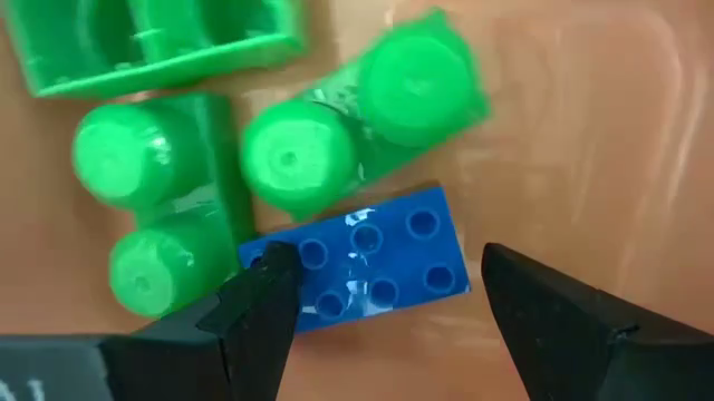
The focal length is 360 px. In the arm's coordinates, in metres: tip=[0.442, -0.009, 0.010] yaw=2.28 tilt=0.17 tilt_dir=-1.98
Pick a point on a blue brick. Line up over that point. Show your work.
Blue brick: pixel (389, 241)
Where the gripper would land: (393, 267)
Error right in the picture ≈ -0.001 m
Error up in the picture ≈ 0.013 m
Picture right, in the arm's axes = (cos(yaw), sin(yaw)) = (cos(2.28), sin(2.28)) = (-0.651, 0.759)
Picture up, in the arm's axes = (-sin(yaw), cos(yaw)) = (-0.759, -0.651)
Move = error right × picture right + error up × picture up = -0.001 × (-0.651, 0.759) + 0.013 × (-0.759, -0.651) = (-0.009, -0.009) m
New position = tip + move = (0.442, -0.009) + (-0.009, -0.009) = (0.433, -0.018) m
Distance to move = √((-0.009)² + (-0.009)²) = 0.013 m
Lined up already (within 0.02 m)? 0.013 < 0.02, so yes
